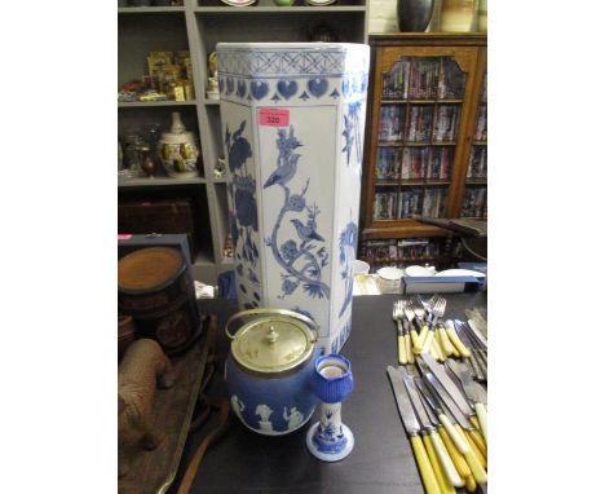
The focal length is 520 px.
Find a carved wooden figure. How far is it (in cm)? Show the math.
Location: (140, 398)
Opposite edges: (123, 475), (149, 339)
Apparent span = √((149 − 123)² + (475 − 339)²) = 138 px
Physical span ≈ 16.8 cm
Depth = focal length × physical span ÷ apparent span = 520 × 16.8 ÷ 138 = 63.3 cm
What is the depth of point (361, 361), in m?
0.807
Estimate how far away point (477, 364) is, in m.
0.764
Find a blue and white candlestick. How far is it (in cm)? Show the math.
Location: (331, 398)
Opposite edges: (329, 461), (332, 354)
Apparent span = √((332 − 329)² + (461 − 354)²) = 107 px
Physical span ≈ 13.0 cm
Depth = focal length × physical span ÷ apparent span = 520 × 13.0 ÷ 107 = 63.2 cm
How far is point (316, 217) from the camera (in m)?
0.732
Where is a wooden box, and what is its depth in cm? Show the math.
Location: (159, 219)
Opposite edges: (118, 212), (195, 226)
Apparent span = √((195 − 118)² + (226 − 212)²) = 78 px
Physical span ≈ 25.7 cm
Depth = focal length × physical span ÷ apparent span = 520 × 25.7 ÷ 78 = 171.3 cm
